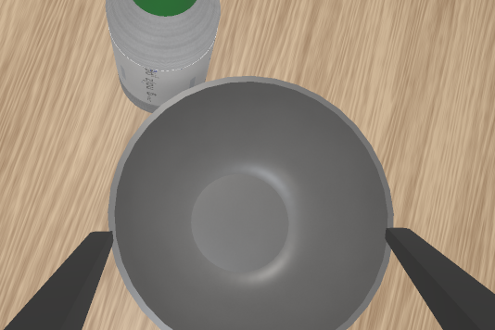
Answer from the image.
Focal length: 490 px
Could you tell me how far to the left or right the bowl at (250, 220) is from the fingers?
0.4 inches to the right

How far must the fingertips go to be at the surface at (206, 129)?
4.9 inches

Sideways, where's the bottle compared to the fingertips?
1.2 inches to the left

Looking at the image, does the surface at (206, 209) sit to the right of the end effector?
no

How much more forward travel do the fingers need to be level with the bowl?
4.5 inches

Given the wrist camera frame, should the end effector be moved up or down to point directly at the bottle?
up

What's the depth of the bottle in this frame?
7.8 inches

